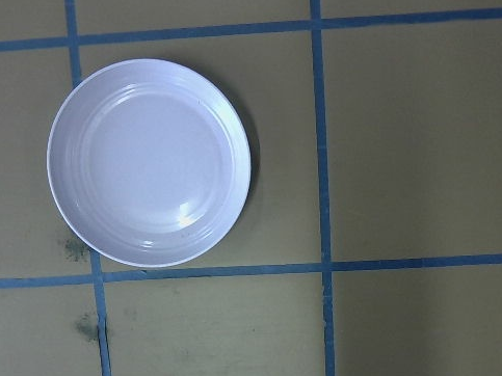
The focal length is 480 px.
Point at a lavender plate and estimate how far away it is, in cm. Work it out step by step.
Position in the image: (150, 161)
Endpoints: (148, 59), (148, 267)
Span in the image = 267 - 59 = 208 px
Physical span ≈ 20.0 cm
Distance = focal length × physical span / span in the image = 480 × 20.0 / 208 = 46.2 cm
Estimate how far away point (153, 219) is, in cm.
49.2
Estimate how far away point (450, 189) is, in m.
0.48
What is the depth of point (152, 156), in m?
0.48
